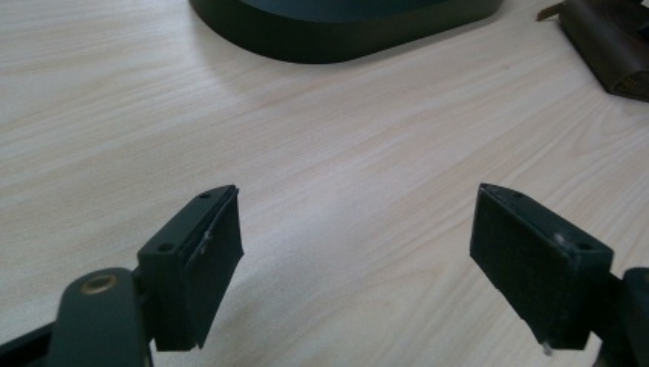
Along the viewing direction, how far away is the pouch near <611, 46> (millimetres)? ~258mm
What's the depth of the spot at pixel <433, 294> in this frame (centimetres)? ~14.8cm
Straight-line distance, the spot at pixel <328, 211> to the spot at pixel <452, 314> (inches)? ~2.8in
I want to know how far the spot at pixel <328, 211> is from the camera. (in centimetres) ~15.9cm
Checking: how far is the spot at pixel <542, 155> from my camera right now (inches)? ~8.2in
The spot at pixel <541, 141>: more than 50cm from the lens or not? no
